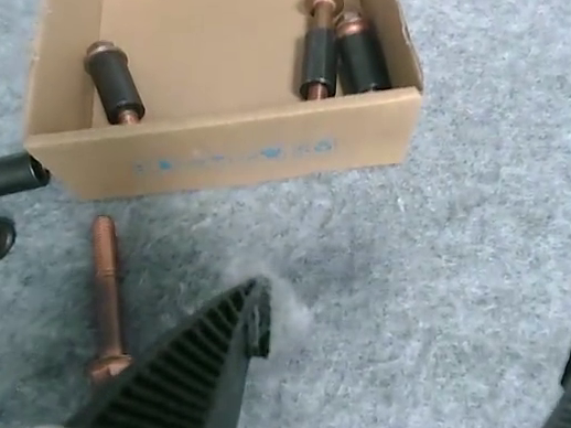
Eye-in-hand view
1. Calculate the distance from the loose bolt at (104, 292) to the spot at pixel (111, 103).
The direct distance between the loose bolt at (104, 292) and the spot at pixel (111, 103) works out to 3.6 in.
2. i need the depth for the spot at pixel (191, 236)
The camera is separated from the spot at pixel (191, 236) by 8.9 in.
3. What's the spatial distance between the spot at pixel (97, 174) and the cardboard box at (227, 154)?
Measured in 3D, the distance from the spot at pixel (97, 174) to the cardboard box at (227, 154) is 2.2 in.
